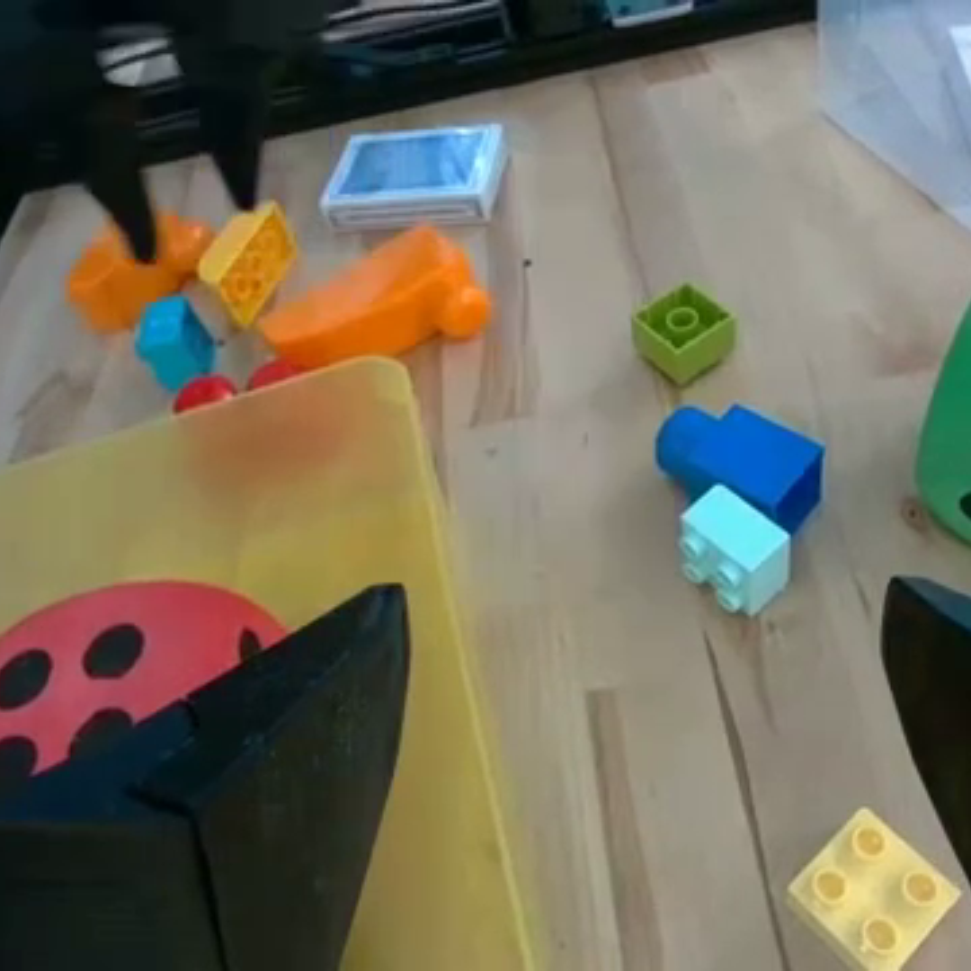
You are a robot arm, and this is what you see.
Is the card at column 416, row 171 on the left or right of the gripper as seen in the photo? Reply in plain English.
From the hand's current position, the card at column 416, row 171 is to the left.
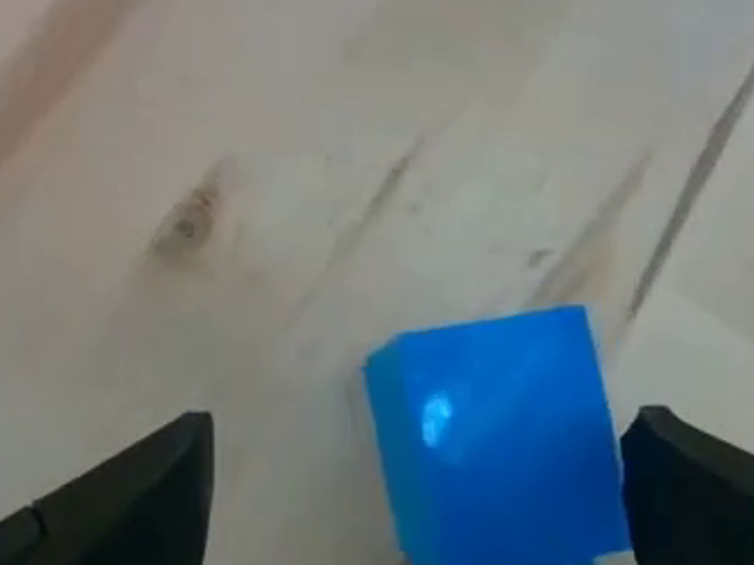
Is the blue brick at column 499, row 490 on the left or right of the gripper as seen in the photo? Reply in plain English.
From the hand's current position, the blue brick at column 499, row 490 is to the right.
